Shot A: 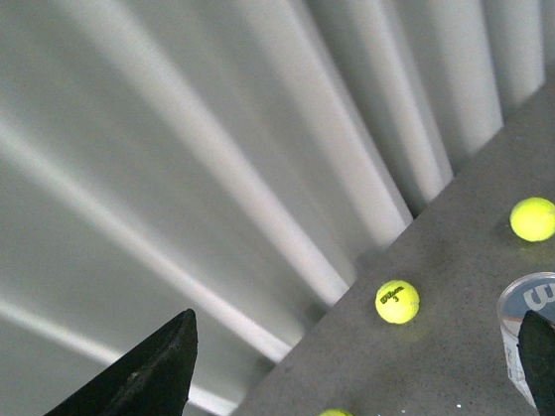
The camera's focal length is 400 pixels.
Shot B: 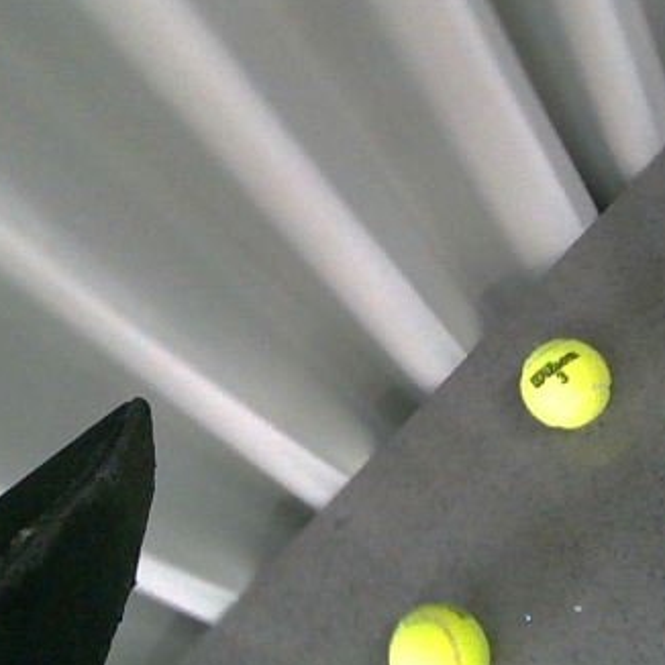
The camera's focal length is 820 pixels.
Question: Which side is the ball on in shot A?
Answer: right

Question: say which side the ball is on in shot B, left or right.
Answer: right

